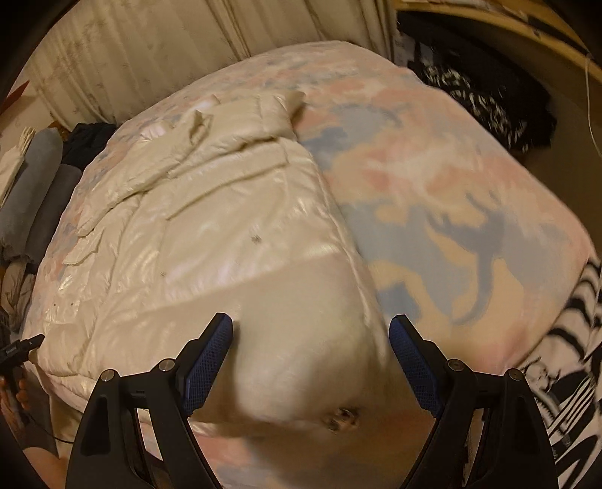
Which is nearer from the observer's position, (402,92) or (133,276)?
(133,276)

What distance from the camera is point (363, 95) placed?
1.630ft

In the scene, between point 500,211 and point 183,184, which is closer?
point 500,211

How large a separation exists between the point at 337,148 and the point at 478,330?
0.35 meters

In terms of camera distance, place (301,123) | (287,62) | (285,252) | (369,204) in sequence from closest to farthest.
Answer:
(285,252) → (369,204) → (301,123) → (287,62)

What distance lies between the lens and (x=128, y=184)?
40.4cm

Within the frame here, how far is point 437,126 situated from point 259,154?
0.37 m

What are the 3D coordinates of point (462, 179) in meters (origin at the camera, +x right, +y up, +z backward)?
(0.249, 0.116, -0.293)

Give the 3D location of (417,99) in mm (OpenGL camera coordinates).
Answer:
(290, 397, -448)

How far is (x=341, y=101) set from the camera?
0.49m

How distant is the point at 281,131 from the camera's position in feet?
1.23

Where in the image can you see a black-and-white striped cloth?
(564, 376)

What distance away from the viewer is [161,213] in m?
0.34

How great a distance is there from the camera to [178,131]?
0.42 metres

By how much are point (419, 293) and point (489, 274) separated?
10.2 centimetres

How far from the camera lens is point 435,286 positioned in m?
0.22

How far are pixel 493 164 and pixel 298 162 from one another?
13.82 inches

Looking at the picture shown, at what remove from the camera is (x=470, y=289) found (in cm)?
21.1
